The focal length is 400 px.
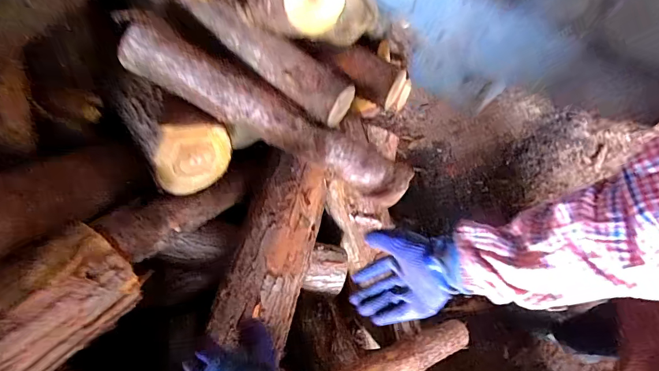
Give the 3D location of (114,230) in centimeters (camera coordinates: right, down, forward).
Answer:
(-30.5, 6.4, 56.1)

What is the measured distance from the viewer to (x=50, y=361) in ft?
1.38

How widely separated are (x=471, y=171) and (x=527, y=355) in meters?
0.57

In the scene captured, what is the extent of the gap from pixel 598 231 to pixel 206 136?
51.3 centimetres

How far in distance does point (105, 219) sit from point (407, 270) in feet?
1.40

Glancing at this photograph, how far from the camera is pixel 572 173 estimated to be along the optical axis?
4.282 ft

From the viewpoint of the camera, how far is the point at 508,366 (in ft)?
3.35

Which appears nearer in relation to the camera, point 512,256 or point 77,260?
point 512,256

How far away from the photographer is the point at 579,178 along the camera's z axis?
129.1 cm

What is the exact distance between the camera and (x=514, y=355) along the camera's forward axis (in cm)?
102.7

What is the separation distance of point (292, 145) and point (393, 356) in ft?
1.39

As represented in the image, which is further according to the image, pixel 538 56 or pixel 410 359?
pixel 410 359

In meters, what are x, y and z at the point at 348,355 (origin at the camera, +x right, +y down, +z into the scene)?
(0.037, 0.334, 0.776)

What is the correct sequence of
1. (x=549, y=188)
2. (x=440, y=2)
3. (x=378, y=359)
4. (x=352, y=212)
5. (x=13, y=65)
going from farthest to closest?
(x=549, y=188)
(x=352, y=212)
(x=378, y=359)
(x=13, y=65)
(x=440, y=2)

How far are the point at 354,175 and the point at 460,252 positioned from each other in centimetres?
28.2

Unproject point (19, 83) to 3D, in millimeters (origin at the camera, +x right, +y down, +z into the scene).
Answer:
(-432, -142, 551)

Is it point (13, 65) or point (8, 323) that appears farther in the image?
point (13, 65)

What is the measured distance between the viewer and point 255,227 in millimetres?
629

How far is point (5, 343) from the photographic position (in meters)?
0.38

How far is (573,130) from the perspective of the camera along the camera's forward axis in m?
1.34

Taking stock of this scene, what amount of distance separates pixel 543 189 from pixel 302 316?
0.93 meters

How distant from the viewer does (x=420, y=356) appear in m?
0.74

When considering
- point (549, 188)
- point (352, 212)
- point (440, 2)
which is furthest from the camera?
point (549, 188)
